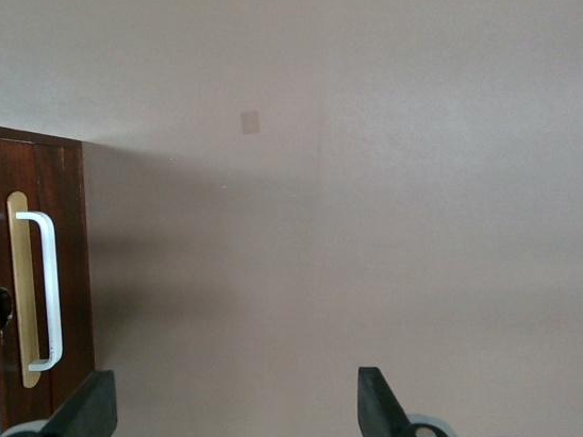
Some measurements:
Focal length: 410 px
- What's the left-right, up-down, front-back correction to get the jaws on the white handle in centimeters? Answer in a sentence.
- Move 21.8 cm to the left, 1.5 cm up and 26.4 cm forward.
